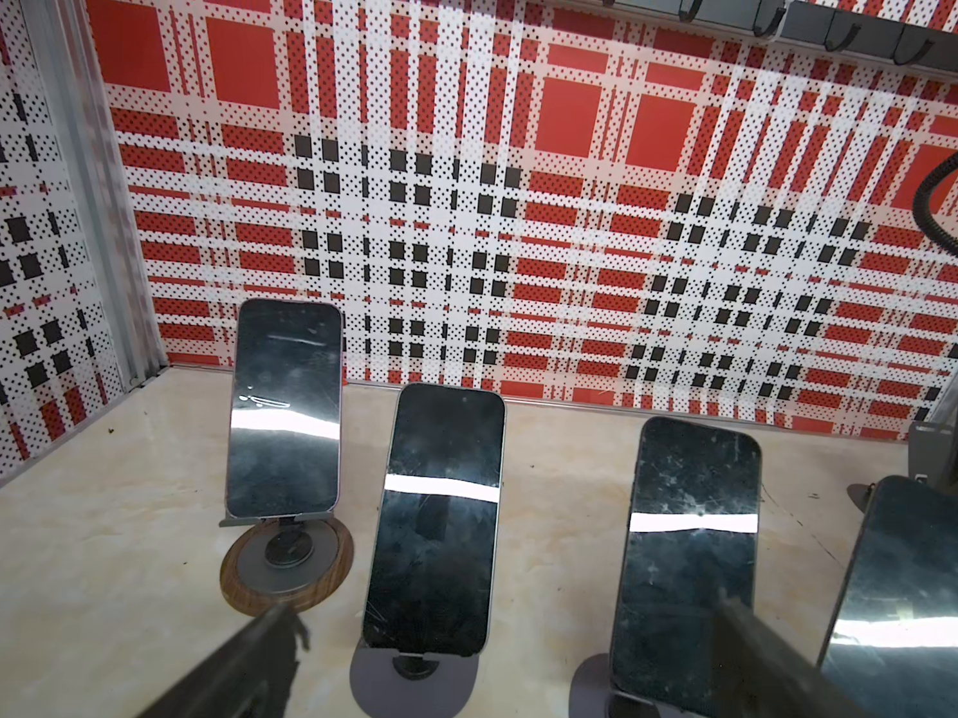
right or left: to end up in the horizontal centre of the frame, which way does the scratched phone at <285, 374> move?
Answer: Right
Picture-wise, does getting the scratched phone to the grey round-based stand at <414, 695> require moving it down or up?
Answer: Down
